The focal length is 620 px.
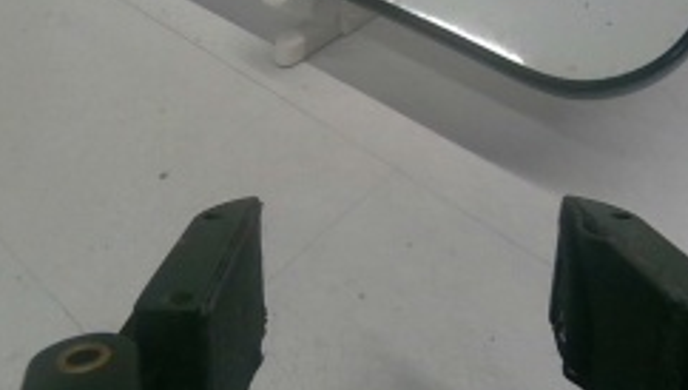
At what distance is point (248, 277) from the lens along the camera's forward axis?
89 mm

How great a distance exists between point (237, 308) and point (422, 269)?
0.087 metres

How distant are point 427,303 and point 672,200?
80 mm

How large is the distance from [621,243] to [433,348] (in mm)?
75

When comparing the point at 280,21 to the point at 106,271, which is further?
the point at 280,21

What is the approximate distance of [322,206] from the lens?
177 mm

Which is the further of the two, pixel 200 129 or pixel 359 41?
pixel 359 41

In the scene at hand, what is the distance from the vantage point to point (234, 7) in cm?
24.2

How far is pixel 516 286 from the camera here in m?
0.158

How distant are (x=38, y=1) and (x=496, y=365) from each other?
22.2cm

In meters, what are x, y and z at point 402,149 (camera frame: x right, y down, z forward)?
(0.018, -0.014, 0.190)

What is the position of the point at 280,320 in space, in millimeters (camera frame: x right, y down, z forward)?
(-16, 31, 154)

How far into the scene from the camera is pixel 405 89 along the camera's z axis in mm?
208

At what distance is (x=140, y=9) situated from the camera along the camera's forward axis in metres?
0.242

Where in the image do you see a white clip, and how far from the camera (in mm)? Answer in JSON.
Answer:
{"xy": [297, 4], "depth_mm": 202}

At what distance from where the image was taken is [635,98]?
20.3 centimetres

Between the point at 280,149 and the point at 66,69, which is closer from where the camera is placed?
the point at 280,149

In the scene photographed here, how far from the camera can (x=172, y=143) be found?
19.5 centimetres
